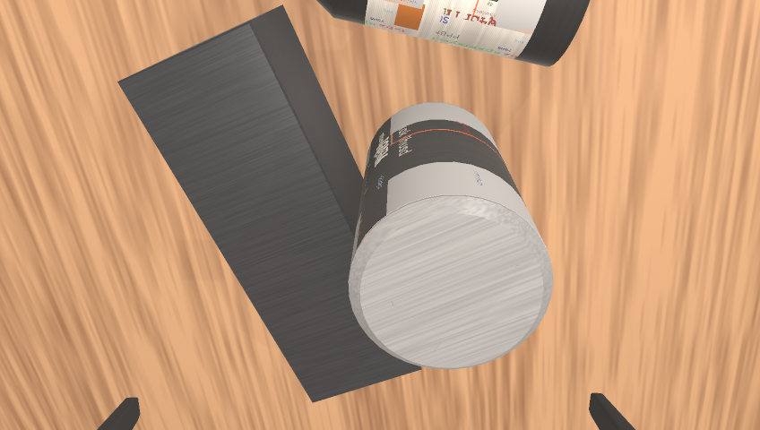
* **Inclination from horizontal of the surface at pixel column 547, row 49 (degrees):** 46
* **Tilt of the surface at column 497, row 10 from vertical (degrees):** 70
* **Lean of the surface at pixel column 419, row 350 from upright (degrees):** 90
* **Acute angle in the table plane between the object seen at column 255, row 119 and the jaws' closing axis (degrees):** 67
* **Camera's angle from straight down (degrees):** 25
